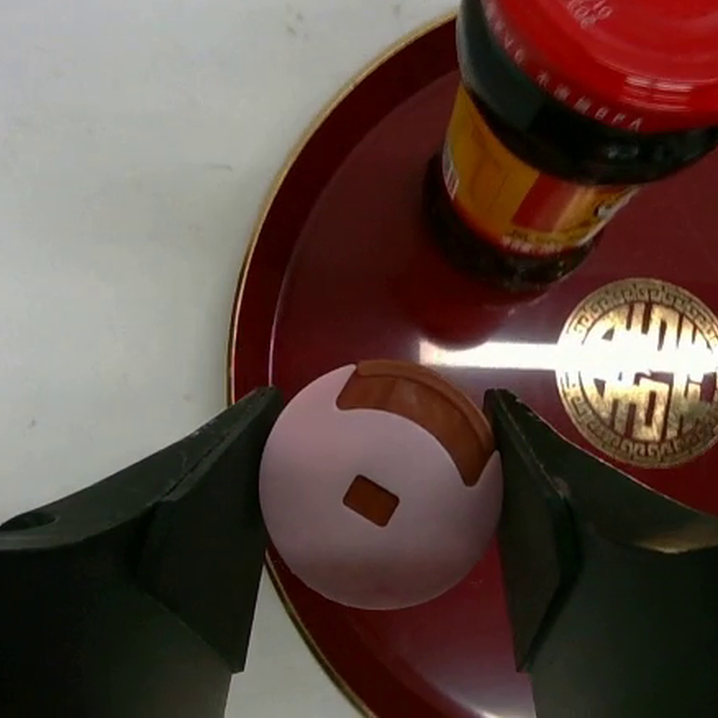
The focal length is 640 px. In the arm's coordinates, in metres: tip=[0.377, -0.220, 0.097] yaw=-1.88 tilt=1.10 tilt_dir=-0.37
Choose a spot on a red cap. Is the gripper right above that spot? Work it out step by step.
Red cap: at (653, 30)
Going straight down, the gripper lands at: (382, 404)
Offset right in the picture ≈ 0.043 m
Offset up in the picture ≈ 0.058 m
Picture right, in the arm's axes = (cos(yaw), sin(yaw)) = (cos(-1.88), sin(-1.88)) = (-0.304, -0.953)
Picture up, in the arm's axes = (-sin(yaw), cos(yaw)) = (0.953, -0.304)
Move = offset right · picture right + offset up · picture up = 0.043 · (-0.304, -0.953) + 0.058 · (0.953, -0.304) = (0.042, -0.059) m
New position = tip + move = (0.377, -0.220) + (0.042, -0.059) = (0.419, -0.279) m
Length of the move = √(0.042² + (-0.059)²) = 0.072 m
Lined up (within 0.02 m)? 0.072 ≥ 0.02, so no
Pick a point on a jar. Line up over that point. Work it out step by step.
Jar: at (617, 49)
Going straight down, the gripper lands at: (382, 404)
Offset right in the picture ≈ 0.036 m
Offset up in the picture ≈ 0.055 m
Picture right, in the arm's axes = (cos(yaw), sin(yaw)) = (cos(-1.88), sin(-1.88)) = (-0.304, -0.953)
Picture up, in the arm's axes = (-sin(yaw), cos(yaw)) = (0.953, -0.304)
Move = offset right · picture right + offset up · picture up = 0.036 · (-0.304, -0.953) + 0.055 · (0.953, -0.304) = (0.041, -0.051) m
New position = tip + move = (0.377, -0.220) + (0.041, -0.051) = (0.418, -0.271) m
Length of the move = √(0.041² + (-0.051)²) = 0.065 m
Lined up before moving (within 0.02 m)? 0.065 ≥ 0.02, so no
